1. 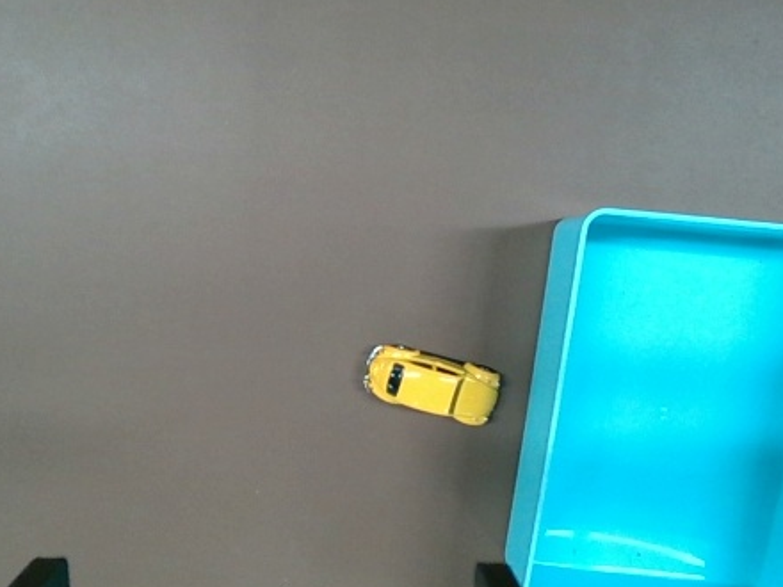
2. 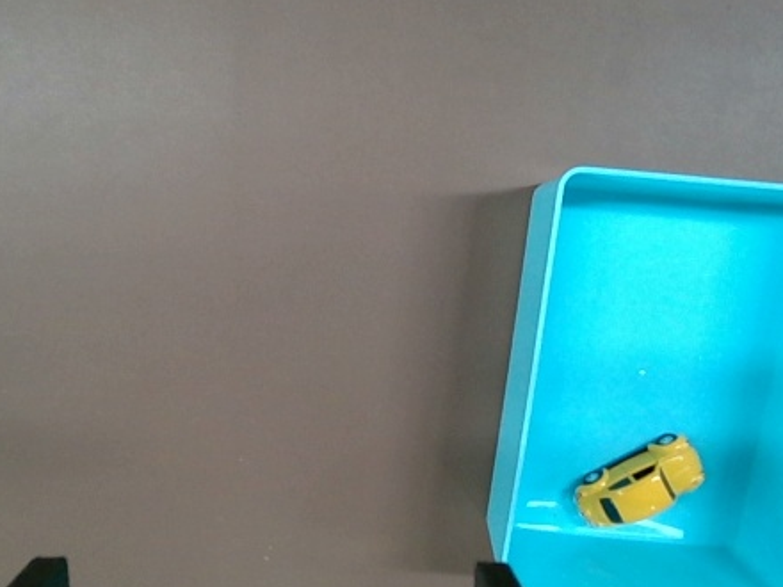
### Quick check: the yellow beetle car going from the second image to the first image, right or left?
left

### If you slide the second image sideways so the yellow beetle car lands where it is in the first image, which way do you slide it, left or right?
left

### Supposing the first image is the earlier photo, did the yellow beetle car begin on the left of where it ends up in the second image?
yes

